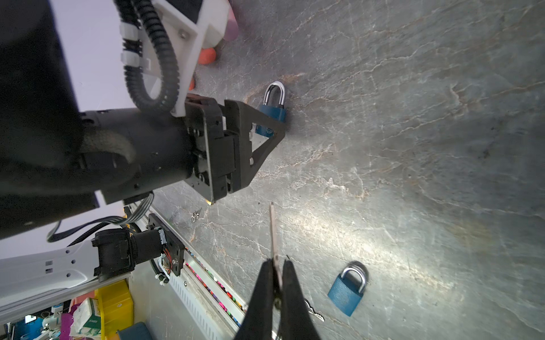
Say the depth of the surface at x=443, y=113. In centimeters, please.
13.7 centimetres.
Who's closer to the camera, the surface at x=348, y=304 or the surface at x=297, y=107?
The surface at x=348, y=304.
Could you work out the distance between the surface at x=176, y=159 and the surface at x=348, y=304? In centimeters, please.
18.7 centimetres.
